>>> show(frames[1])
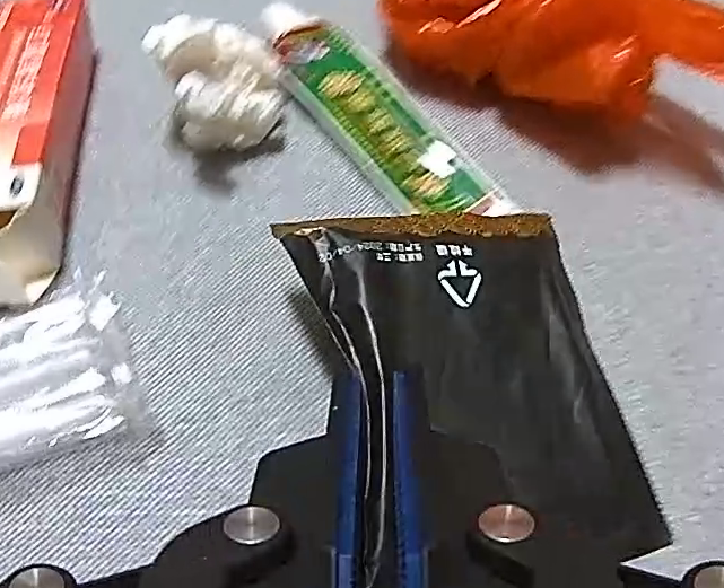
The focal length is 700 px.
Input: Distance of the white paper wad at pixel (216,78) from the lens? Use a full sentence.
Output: The depth of the white paper wad at pixel (216,78) is 181 millimeters.
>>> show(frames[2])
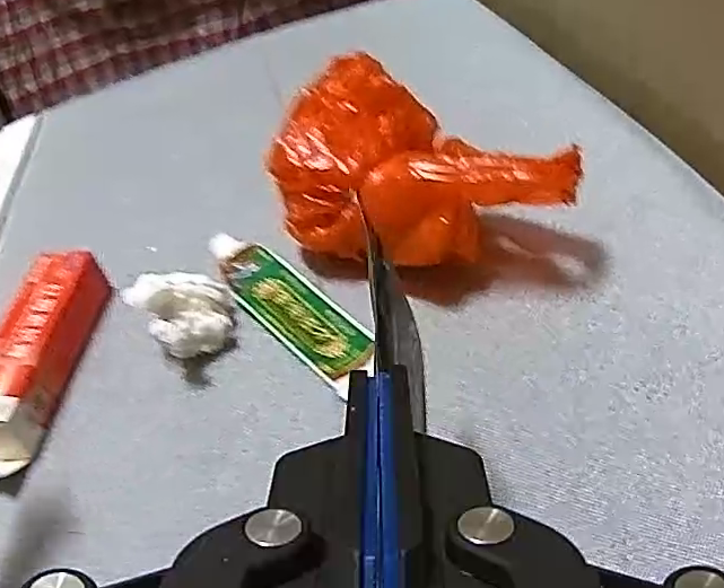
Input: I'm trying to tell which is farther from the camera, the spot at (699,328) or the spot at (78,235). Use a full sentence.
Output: Of the pair the spot at (699,328) and the spot at (78,235), the one farther out is the spot at (78,235).
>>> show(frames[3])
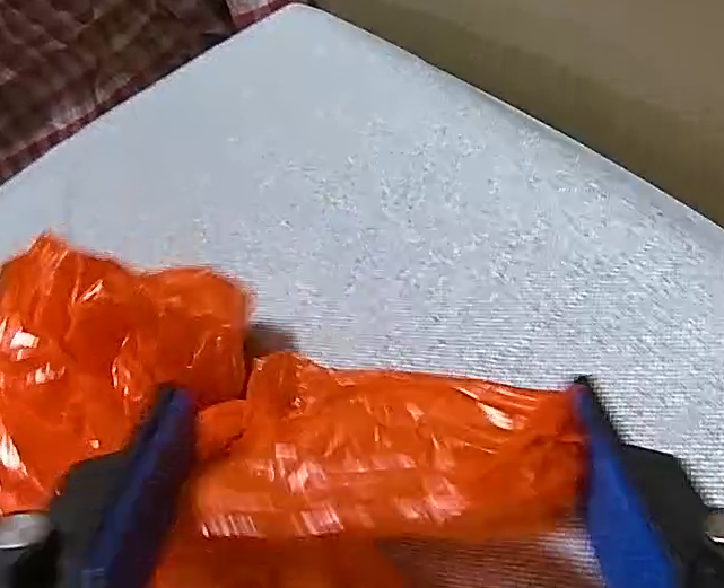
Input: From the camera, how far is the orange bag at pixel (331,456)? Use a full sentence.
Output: The estimated depth of the orange bag at pixel (331,456) from the camera is 107 millimeters.
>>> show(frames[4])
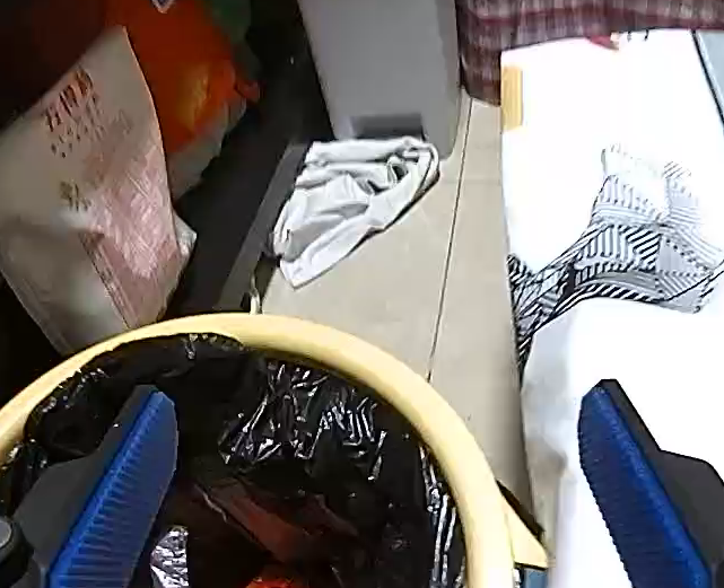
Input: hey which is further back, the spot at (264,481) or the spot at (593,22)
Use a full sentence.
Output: Seen from the camera, of the spot at (264,481) and the spot at (593,22) the further one is the spot at (593,22).
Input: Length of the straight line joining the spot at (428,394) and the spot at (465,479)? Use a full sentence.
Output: The Euclidean distance from the spot at (428,394) to the spot at (465,479) measures 44 millimeters.
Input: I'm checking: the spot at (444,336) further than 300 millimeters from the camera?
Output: Yes.
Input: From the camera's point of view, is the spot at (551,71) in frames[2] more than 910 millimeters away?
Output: No.
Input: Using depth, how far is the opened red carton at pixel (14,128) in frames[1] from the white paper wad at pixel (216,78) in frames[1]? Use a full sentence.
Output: The estimated distance from the white paper wad at pixel (216,78) in frames[1] to the opened red carton at pixel (14,128) in frames[1] is 57 millimeters.
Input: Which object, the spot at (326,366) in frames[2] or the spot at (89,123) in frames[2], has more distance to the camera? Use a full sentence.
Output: From the camera's viewpoint, the farther of the spot at (326,366) in frames[2] and the spot at (89,123) in frames[2] is the spot at (89,123) in frames[2].
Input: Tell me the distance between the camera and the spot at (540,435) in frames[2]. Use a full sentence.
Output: In camera coordinates, the spot at (540,435) in frames[2] has a depth of 229 millimeters.
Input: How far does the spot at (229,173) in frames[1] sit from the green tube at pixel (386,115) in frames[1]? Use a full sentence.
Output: The 3D distance between the green tube at pixel (386,115) in frames[1] and the spot at (229,173) in frames[1] comes to 49 millimeters.
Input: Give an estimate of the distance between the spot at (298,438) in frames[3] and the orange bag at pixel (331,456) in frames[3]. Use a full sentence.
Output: From the spot at (298,438) in frames[3] to the orange bag at pixel (331,456) in frames[3] it is 7 millimeters.
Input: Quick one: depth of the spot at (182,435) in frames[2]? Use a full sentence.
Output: Measured from the camera, the spot at (182,435) in frames[2] is 262 millimeters away.
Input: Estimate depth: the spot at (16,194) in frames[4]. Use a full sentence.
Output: The scene depth at the spot at (16,194) in frames[4] is 444 millimeters.
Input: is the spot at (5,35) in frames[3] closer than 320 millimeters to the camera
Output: No.
